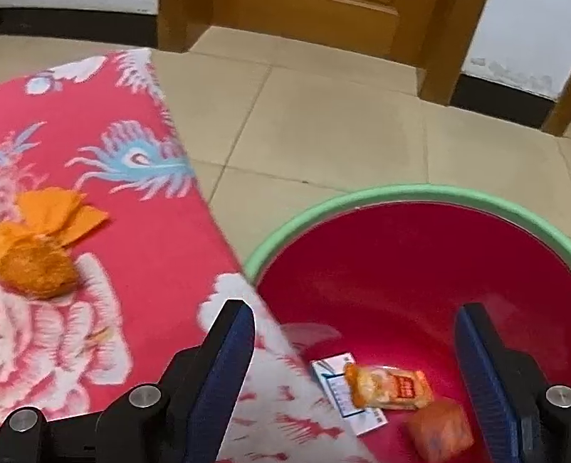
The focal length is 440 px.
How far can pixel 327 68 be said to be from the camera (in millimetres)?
1364

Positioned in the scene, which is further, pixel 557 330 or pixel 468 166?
pixel 468 166

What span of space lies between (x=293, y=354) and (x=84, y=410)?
9.9cm

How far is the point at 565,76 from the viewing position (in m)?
1.120

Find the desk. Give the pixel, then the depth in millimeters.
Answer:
(98, 350), 185 millimeters

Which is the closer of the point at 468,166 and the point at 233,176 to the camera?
the point at 233,176

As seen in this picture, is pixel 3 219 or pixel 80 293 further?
pixel 3 219

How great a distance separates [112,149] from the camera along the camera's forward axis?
0.267m

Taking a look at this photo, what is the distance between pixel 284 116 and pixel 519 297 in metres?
0.977

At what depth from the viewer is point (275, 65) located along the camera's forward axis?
1.346 meters

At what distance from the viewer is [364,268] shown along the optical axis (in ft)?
1.148

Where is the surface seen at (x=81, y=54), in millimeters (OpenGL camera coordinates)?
(-734, 588, -1328)

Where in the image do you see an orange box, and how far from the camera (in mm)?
(441, 430), 373 mm

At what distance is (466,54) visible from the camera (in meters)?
1.157

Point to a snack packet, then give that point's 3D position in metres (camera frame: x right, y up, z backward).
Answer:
(388,387), at (0.099, -0.160, -0.418)

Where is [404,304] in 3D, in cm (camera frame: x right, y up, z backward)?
(10.9, -6.9, -39.5)

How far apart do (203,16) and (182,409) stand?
61.29 inches

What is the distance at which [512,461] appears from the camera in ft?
0.210

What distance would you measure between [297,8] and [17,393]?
147.3 cm

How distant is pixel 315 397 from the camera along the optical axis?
181mm
